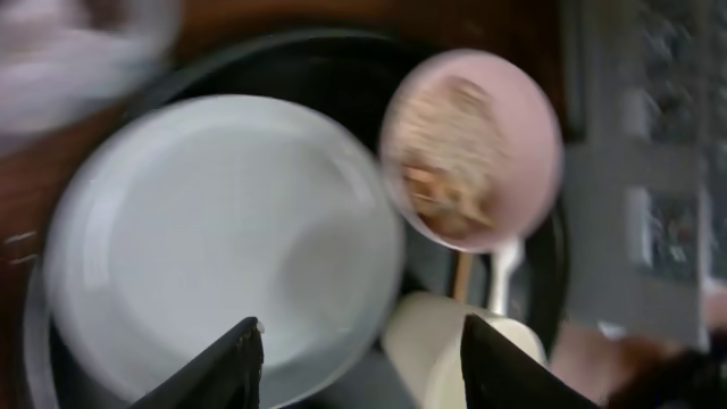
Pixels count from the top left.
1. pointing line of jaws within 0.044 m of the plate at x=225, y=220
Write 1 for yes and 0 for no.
0
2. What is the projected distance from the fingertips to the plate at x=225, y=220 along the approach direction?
That'd be 12 cm.
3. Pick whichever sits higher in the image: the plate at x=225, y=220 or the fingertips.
The plate at x=225, y=220 is higher in the image.
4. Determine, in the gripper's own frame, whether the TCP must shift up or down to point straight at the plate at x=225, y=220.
It's down.
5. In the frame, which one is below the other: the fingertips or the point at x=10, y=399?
The point at x=10, y=399 appears below the fingertips in the frame.
